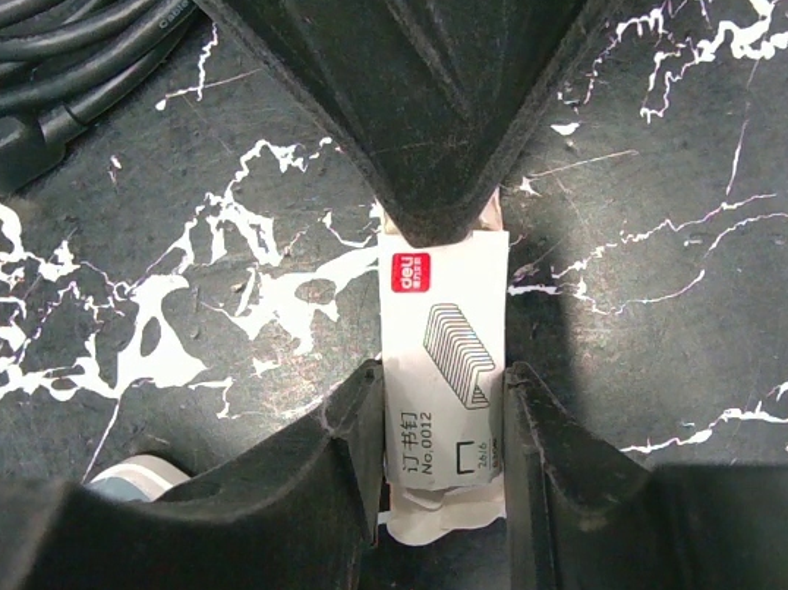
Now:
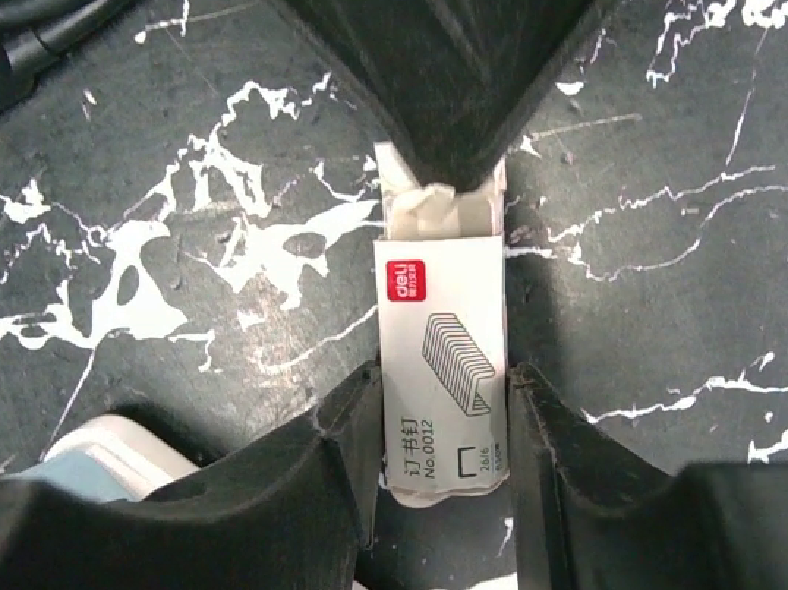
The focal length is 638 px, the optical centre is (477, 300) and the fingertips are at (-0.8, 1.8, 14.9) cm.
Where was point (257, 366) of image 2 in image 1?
[272, 411]
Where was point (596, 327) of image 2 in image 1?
[605, 361]
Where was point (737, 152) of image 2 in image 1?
[736, 182]
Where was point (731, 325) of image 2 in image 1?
[744, 355]
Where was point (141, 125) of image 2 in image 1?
[162, 185]
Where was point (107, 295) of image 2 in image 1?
[131, 346]
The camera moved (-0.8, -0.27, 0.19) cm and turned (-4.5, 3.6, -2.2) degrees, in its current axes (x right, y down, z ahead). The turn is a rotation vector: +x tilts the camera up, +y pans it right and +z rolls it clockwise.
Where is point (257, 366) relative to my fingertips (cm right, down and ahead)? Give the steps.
In image 1: (272, 411)
Lens distortion: small
Without the rotation = (272, 411) rotated by (4.5, -3.6, 2.2) degrees = (226, 353)
Shift in x = 226 - 257 = -31 px
Pixels from centre = 226 - 477 = -251 px
Depth = (focal length * move right - pixels from centre * move ahead) / shift = (638 * (-0.8) - (-251) * 0.19) / (-31) = (-510.4 - (-47.69)) / (-31) = -462.71 / (-31) = 14.9 cm
Right of the camera = (x - centre x) * depth / focal length = (257 - 477) * 14.9 / 638 = -5.1 cm
Down from the camera = (y - centre y) * depth / focal length = (366 - 300) * 14.9 / 638 = 1.5 cm
Offset = (right, down, depth) - fingertips = (-5.1, 1.5, 14.9) - (-0.8, 1.8, 14.9) = (-4.3, -0.3, 0.0) cm
Would the fingertips close on that exact spot? maybe
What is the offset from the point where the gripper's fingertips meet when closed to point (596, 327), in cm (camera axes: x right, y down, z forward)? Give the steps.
In image 1: (605, 361)
Lens distortion: small
Without the rotation = (605, 361) rotated by (4.5, -3.6, 2.2) degrees = (562, 314)
Shift in x = 562 - 596 = -34 px
Pixels from centre = 562 - 477 = 85 px
Depth = (focal length * move right - pixels from centre * move ahead) / shift = (638 * (-0.8) - 85 * 0.19) / (-34) = (-510.4 - 16.15) / (-34) = -526.55 / (-34) = 15.5 cm
Right of the camera = (x - centre x) * depth / focal length = (596 - 477) * 15.5 / 638 = 2.9 cm
Down from the camera = (y - centre y) * depth / focal length = (327 - 300) * 15.5 / 638 = 0.7 cm
Offset = (right, down, depth) - fingertips = (2.9, 0.7, 15.5) - (-0.8, 1.8, 14.9) = (3.7, -1.1, 0.6) cm
Would the fingertips close on that exact spot? maybe
